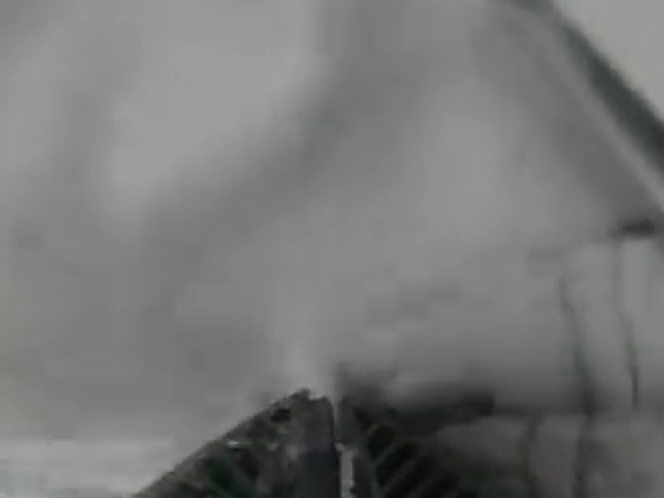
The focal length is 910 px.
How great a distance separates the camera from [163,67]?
144mm

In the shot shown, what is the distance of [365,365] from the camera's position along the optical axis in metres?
0.153

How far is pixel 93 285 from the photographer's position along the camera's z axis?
15.6cm

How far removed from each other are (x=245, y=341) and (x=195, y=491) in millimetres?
49

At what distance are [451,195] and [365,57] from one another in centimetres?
2.5

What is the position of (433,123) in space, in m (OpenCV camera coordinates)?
(0.016, -0.020, 0.142)

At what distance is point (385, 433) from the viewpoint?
124 millimetres

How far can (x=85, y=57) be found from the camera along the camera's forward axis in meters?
0.146

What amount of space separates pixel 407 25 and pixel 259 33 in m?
0.023

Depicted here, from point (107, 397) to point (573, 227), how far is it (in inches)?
3.41

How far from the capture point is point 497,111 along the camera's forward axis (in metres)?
0.140

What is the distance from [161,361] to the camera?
0.160m

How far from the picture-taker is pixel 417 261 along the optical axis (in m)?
0.148

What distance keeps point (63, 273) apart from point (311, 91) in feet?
0.172

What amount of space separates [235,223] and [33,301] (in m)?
0.038

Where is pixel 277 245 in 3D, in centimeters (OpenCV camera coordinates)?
(-0.9, -0.1, 15.1)

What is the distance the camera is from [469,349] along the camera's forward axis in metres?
0.147

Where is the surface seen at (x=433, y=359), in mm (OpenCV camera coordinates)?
(17, 18, 150)
